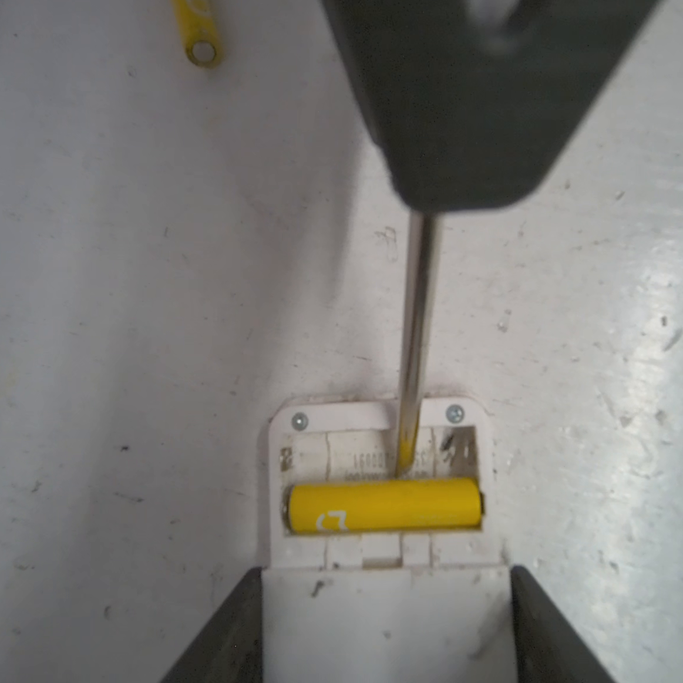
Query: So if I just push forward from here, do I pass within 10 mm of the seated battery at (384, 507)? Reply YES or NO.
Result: NO.
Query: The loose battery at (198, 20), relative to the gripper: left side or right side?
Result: left
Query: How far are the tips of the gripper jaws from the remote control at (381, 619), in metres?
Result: 0.010
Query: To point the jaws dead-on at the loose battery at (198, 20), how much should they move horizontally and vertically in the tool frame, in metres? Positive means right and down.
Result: -0.047, -0.117
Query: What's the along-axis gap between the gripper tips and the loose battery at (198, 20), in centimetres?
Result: 7.4
